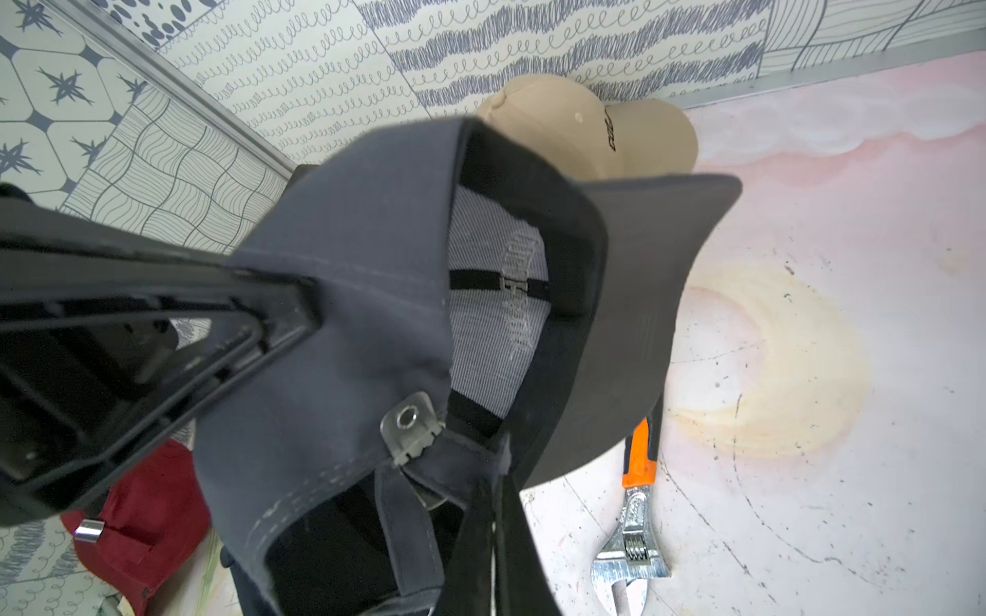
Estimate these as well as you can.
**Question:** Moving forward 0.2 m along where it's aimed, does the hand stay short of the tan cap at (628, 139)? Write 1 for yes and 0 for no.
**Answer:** 1

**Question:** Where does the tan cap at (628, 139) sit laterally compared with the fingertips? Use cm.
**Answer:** Best guess: 15.9 cm right.

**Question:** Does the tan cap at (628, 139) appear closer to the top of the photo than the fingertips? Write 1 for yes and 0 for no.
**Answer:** 1.

